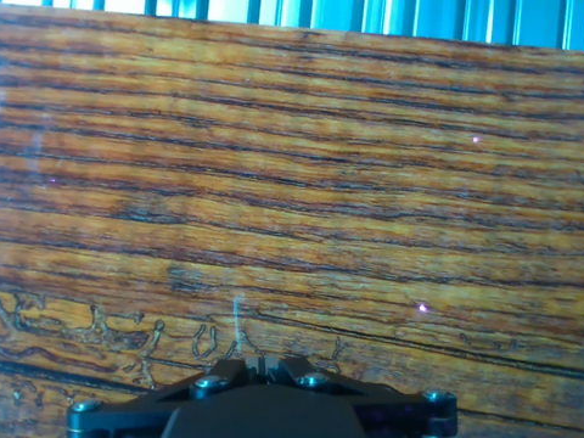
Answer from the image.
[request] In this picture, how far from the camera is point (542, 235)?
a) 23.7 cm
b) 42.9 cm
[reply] b)
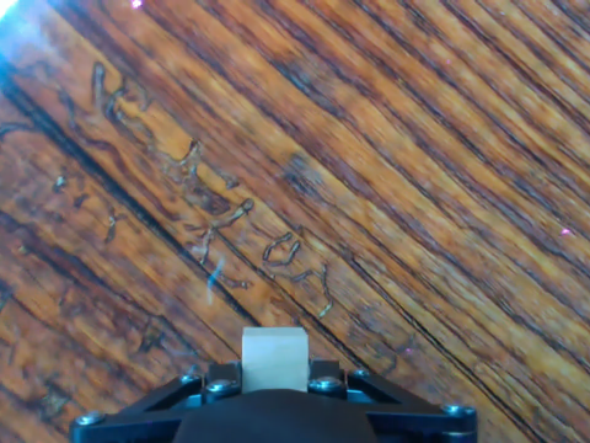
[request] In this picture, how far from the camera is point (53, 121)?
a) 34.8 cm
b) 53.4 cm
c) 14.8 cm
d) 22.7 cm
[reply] a)
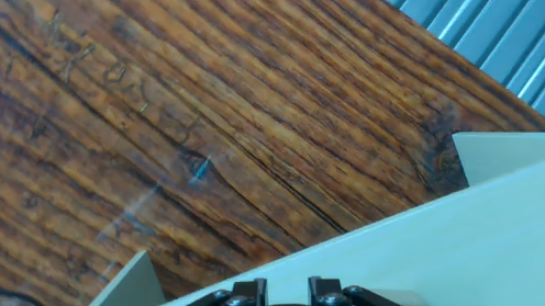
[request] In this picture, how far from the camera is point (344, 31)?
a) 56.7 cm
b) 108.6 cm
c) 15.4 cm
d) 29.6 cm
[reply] a)
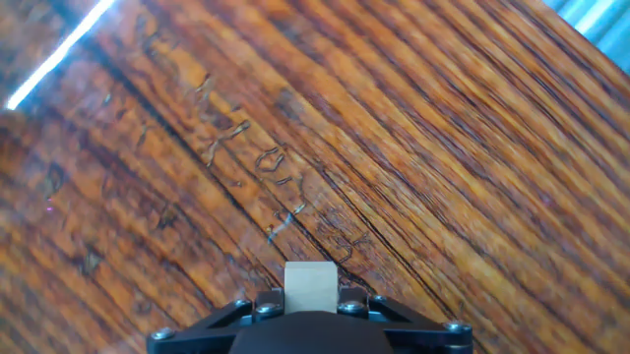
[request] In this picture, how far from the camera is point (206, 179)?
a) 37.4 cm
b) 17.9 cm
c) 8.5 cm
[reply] a)
